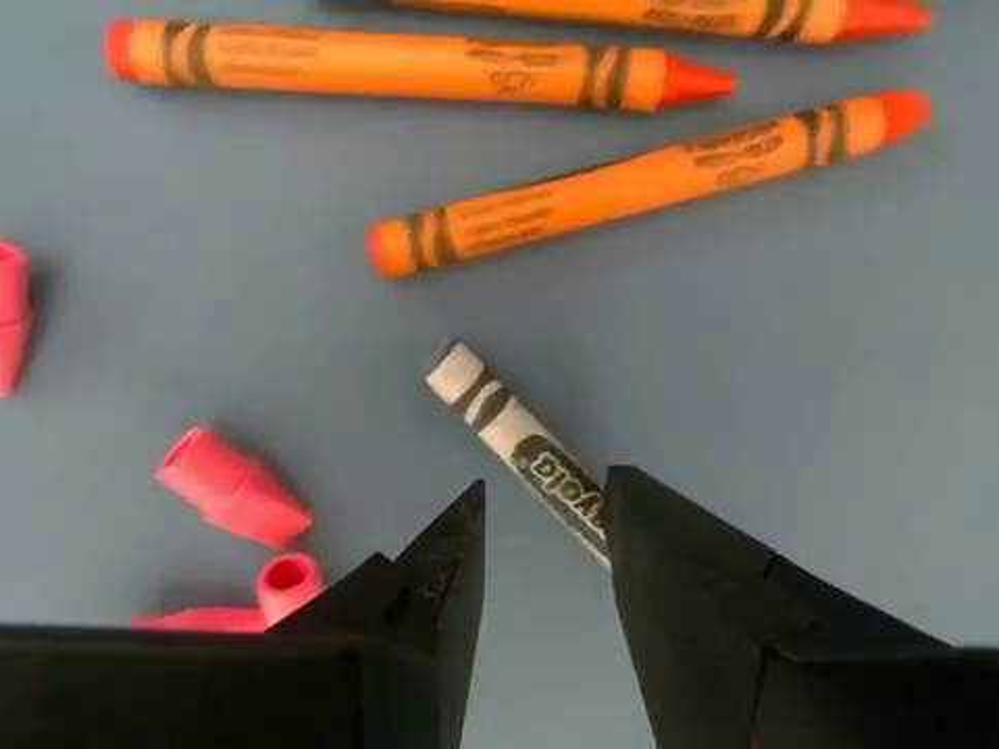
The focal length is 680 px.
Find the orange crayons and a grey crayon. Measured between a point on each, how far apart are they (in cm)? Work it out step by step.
Orange crayons: at (631, 192), depth ≈ 10.5 cm
Grey crayon: at (515, 442), depth ≈ 11.2 cm
Offset across the image ≈ 4.3 cm
Depth offset = 11.2 - 10.5 = 0.7 cm
Straight-line distance = sqrt(offset across the image^2 + depth offset^2) = sqrt(4.3^2 + 0.7^2) = 4.4 cm
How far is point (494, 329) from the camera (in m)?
0.12
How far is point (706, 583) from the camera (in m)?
0.07
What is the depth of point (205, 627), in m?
0.12
